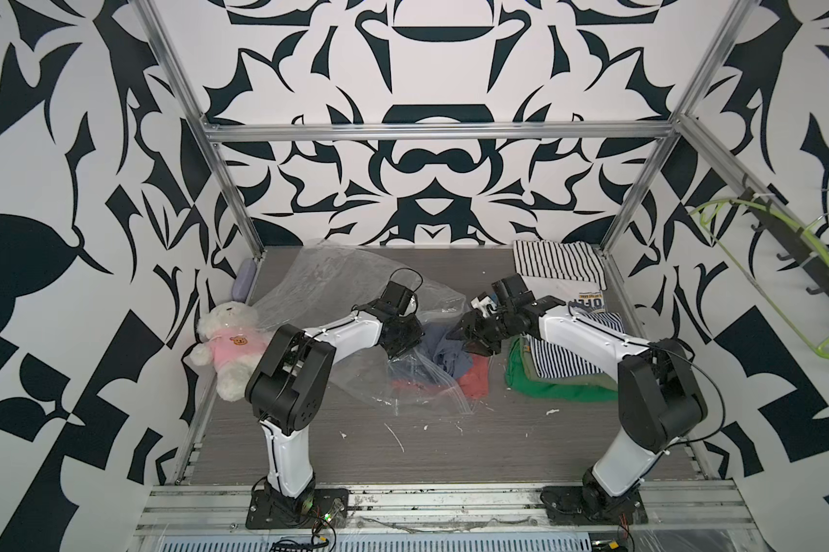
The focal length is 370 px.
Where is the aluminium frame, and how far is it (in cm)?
(603, 531), 74.1 cm
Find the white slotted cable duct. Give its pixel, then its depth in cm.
(340, 545), 71.4 cm
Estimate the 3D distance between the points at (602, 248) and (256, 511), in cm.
122.6
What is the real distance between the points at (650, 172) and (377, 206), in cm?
78.7
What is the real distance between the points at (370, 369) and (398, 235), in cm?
49.5
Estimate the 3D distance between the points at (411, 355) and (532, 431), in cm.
33.1
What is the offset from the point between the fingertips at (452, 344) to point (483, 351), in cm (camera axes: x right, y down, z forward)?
6.3, 0.6, -5.7
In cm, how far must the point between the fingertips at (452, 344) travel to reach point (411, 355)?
10.5
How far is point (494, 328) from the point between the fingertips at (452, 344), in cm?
13.2
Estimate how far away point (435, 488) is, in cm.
78.2
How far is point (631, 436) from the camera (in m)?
0.514
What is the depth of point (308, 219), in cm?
117.6
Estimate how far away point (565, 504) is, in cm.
74.8
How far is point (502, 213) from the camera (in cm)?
117.2
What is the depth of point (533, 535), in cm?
72.7
